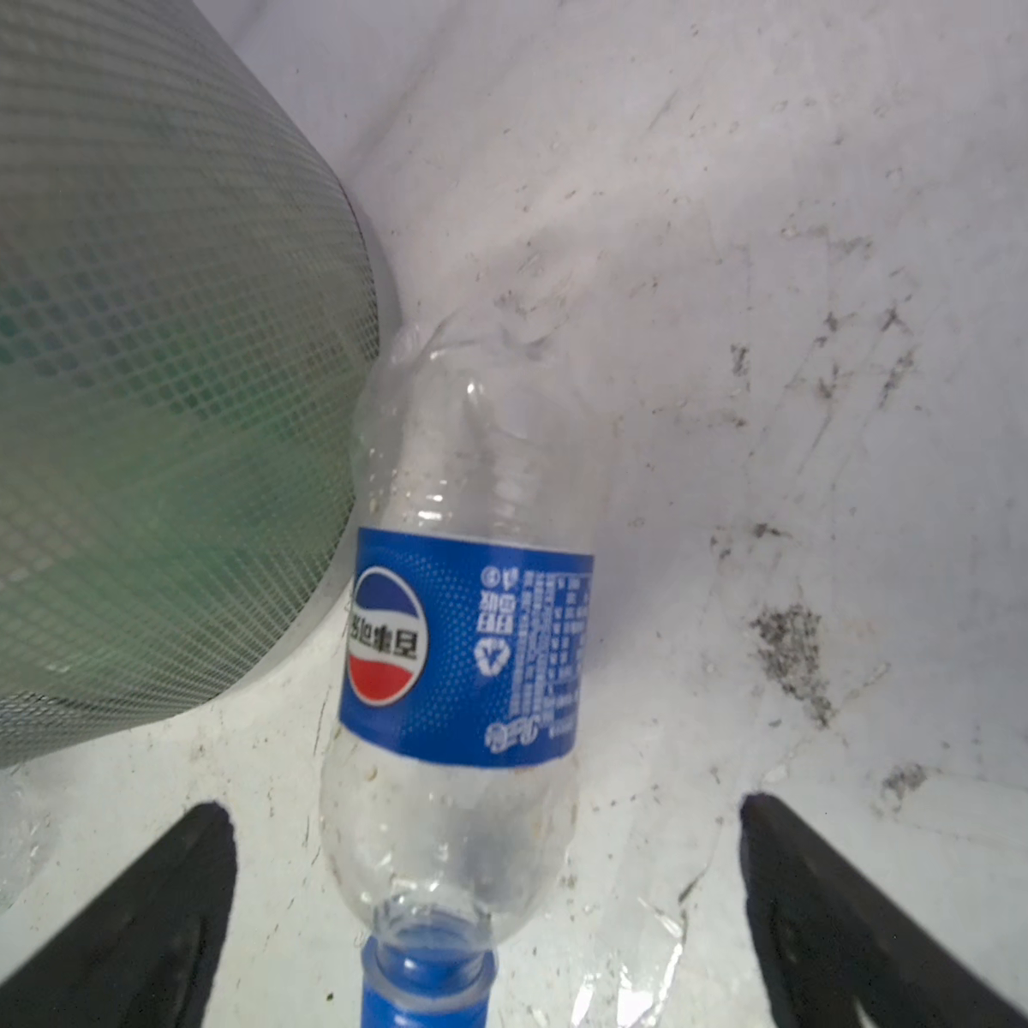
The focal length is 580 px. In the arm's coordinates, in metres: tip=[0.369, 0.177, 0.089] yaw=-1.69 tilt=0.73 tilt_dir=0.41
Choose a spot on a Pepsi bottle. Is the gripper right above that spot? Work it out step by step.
Pepsi bottle: pixel (464, 641)
Spot straight below the gripper: (520, 783)
Offset right in the picture ≈ -0.007 m
Offset up in the picture ≈ 0.026 m
Picture right, in the arm's axes = (cos(yaw), sin(yaw)) = (cos(-1.69), sin(-1.69)) = (-0.119, -0.993)
Picture up, in the arm's axes = (-sin(yaw), cos(yaw)) = (0.993, -0.119)
Move = offset right * picture right + offset up * picture up = -0.007 * (-0.119, -0.993) + 0.026 * (0.993, -0.119) = (0.027, 0.004) m
New position = tip + move = (0.369, 0.177) + (0.027, 0.004) = (0.396, 0.181) m
Distance to move = sqrt(0.027^2 + 0.004^2) = 0.027 m
Lined up (within 0.02 m)? 0.027 >= 0.02, so no
